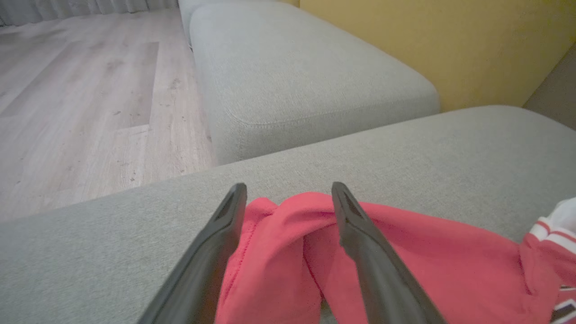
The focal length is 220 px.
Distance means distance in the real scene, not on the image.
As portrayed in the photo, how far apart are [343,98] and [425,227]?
14.80 inches

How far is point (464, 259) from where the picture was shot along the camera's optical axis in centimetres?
15.2

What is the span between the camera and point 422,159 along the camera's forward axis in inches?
11.36

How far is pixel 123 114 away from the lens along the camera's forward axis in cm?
100.7

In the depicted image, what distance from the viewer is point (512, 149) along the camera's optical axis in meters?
0.32

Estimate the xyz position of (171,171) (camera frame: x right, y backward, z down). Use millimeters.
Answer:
(-420, -781, -2)

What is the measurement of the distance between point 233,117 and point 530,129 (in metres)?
0.55

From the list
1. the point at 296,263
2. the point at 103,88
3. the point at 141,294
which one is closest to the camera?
the point at 296,263

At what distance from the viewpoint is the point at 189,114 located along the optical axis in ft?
3.38

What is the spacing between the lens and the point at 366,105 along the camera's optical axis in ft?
1.55

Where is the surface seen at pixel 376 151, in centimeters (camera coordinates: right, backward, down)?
(12.3, -30.7, -2.9)

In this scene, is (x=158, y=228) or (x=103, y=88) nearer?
(x=158, y=228)

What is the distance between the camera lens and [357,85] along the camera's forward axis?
1.623 feet

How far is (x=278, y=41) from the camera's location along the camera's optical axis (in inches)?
25.33

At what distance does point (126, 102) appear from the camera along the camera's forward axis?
1.08 metres

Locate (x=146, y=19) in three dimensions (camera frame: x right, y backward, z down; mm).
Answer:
(-1548, -2299, -1668)

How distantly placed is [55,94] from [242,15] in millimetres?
1127

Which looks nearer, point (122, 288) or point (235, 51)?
point (122, 288)

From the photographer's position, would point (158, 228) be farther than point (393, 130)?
No

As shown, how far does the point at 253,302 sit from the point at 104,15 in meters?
3.68

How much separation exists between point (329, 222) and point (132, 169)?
879mm

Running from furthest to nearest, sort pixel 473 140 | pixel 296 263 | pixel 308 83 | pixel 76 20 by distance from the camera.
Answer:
pixel 76 20, pixel 308 83, pixel 473 140, pixel 296 263

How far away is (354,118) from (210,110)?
0.34 meters
